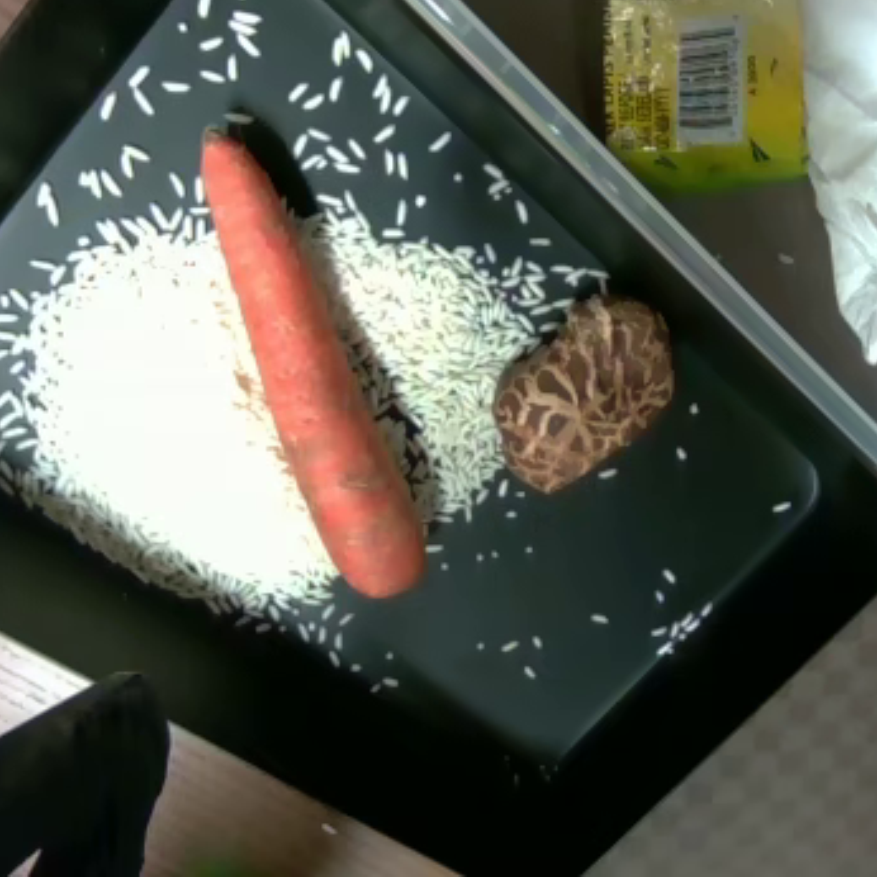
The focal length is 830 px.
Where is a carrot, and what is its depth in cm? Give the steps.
Location: (310, 381)
Edge pixels: (206, 140), (397, 591)
Apparent size = sqrt((397 - 206)^2 + (591 - 140)^2) = 490 px
Actual size: about 13.2 cm
Depth = focal length * actual size / apparent size = 830 * 13.2 / 490 = 22.4 cm
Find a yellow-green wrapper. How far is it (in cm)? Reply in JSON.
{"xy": [698, 79], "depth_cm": 21.1}
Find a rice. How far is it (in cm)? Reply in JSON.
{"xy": [155, 399], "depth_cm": 23.9}
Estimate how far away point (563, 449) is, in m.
0.243
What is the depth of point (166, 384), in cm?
23.7
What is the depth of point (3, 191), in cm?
20.9
